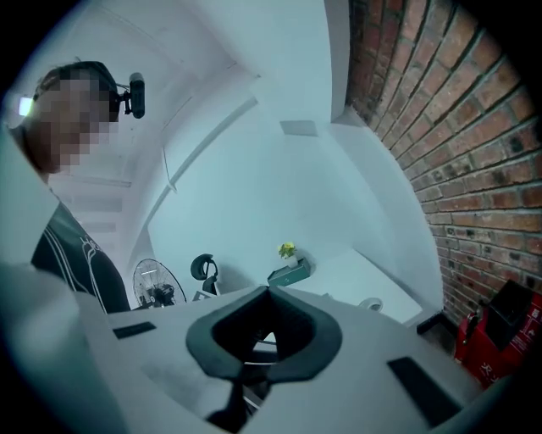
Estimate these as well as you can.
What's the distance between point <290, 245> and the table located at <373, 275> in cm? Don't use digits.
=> forty-six centimetres
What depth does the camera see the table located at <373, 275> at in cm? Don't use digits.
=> thirty-four centimetres
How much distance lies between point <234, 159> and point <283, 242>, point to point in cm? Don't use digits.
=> seventy-seven centimetres
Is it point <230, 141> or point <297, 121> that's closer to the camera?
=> point <297, 121>
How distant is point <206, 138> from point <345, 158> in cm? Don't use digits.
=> one hundred twenty-six centimetres
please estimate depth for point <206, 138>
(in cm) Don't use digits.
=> one hundred eight centimetres
